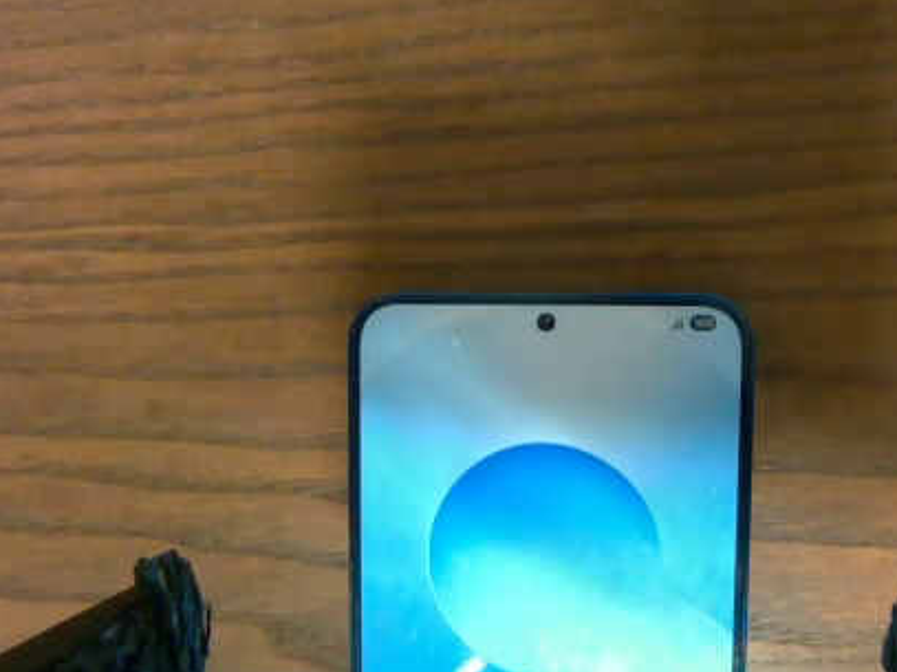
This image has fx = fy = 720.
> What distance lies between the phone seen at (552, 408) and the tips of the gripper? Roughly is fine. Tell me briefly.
Straight-line range from the fingertips to the phone: 45 millimeters.
